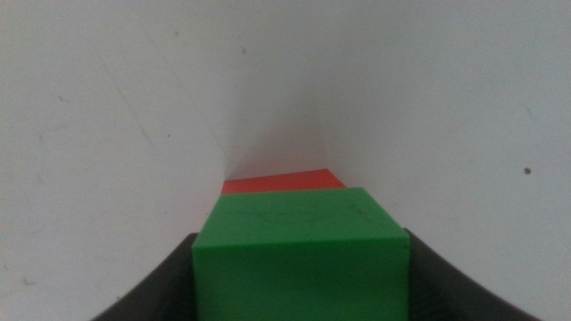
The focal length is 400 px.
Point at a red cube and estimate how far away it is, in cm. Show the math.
Location: (284, 182)
Edges: (223, 185), (336, 178)
Size in the image = sqrt((336 - 223)^2 + (185 - 178)^2) = 113 px
Physical size ≈ 5.3 cm
Distance = focal length * physical size / size in the image = 400 * 5.3 / 113 = 18.8 cm
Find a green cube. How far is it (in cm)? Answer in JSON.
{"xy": [302, 259], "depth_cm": 10.0}
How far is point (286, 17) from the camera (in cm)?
18.0
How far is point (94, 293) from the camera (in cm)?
18.9
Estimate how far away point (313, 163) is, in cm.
19.1
